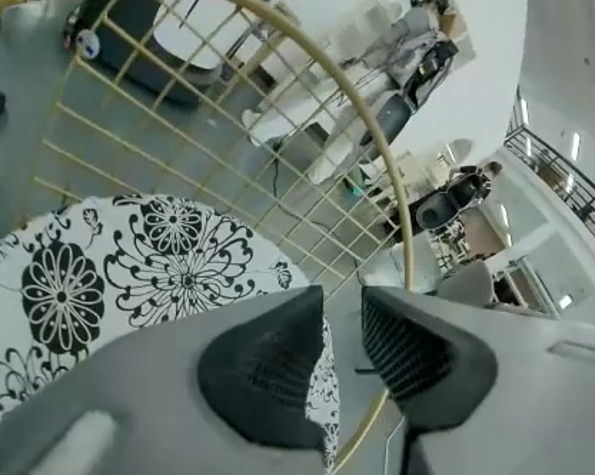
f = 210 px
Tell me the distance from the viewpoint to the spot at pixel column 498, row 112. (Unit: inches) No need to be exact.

about 64 in

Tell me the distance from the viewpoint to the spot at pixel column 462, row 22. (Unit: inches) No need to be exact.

about 35 in

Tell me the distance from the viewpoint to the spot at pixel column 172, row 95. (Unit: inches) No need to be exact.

about 32 in

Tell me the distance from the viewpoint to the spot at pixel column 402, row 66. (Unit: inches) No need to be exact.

about 29 in

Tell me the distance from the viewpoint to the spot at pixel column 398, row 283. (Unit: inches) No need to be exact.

about 77 in

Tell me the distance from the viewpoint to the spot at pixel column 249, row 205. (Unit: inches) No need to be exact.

about 42 in

